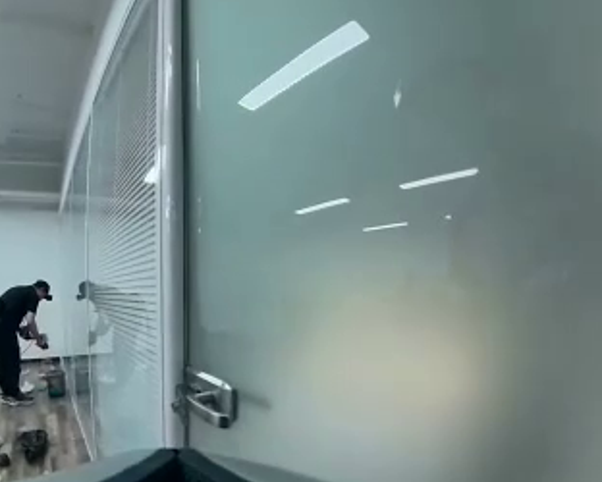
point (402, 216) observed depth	28.7 centimeters
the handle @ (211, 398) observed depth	44.3 centimeters
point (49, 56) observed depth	197.5 centimeters
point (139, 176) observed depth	72.5 centimeters
